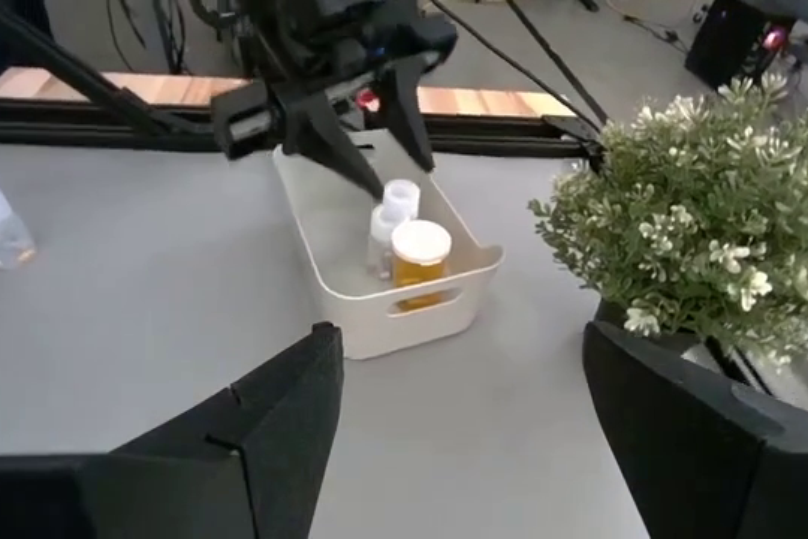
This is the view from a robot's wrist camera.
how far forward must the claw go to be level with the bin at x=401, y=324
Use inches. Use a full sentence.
The remaining forward travel before the fingers are even with the bin at x=401, y=324 is 8.3 inches.

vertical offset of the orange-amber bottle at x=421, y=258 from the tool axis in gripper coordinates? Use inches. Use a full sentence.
The up/down offset of the orange-amber bottle at x=421, y=258 from the tool axis, in the tool frame, is 2.6 inches down.

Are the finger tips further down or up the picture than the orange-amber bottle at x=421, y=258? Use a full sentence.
The finger tips are further down in the picture.

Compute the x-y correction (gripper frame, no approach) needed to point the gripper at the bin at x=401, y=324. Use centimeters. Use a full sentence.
The sideways and vertical offset from the gripper's axis to the bin at x=401, y=324 is 3.0 centimeters left and 10.4 centimeters down.

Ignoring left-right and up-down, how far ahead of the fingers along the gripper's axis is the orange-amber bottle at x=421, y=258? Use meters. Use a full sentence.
In the gripper's forward direction, the gap from the tips to the orange-amber bottle at x=421, y=258 measures 0.242 meters.

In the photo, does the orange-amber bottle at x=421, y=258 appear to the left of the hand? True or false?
true

